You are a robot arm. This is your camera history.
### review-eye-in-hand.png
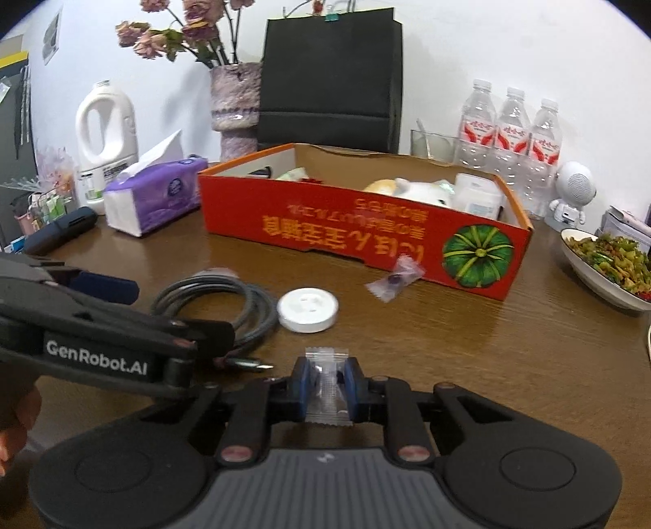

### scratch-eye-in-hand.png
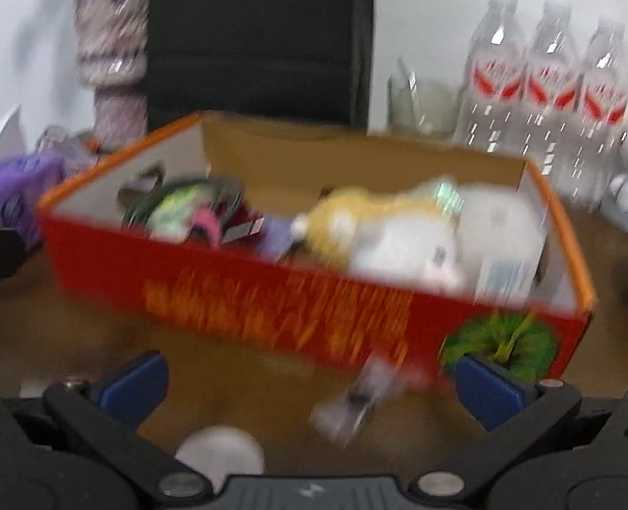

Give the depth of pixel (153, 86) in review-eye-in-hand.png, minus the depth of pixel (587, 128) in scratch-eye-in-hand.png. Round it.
28cm

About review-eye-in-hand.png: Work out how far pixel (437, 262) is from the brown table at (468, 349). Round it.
About 8cm

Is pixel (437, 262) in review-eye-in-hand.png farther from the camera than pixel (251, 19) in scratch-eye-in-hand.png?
No

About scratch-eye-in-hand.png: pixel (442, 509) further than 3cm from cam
Yes

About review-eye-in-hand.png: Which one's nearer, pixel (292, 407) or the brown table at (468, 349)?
Pixel (292, 407)

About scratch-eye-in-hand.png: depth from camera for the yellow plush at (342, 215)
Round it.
About 29cm

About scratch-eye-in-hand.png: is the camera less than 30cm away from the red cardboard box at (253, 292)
Yes

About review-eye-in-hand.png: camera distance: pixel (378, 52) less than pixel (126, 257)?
No

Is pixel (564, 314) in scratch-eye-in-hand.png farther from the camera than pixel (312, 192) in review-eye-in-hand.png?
No

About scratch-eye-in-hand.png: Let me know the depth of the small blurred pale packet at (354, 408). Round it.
About 21cm

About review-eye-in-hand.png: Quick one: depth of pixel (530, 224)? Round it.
About 20cm

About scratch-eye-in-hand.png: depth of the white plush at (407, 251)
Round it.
About 22cm

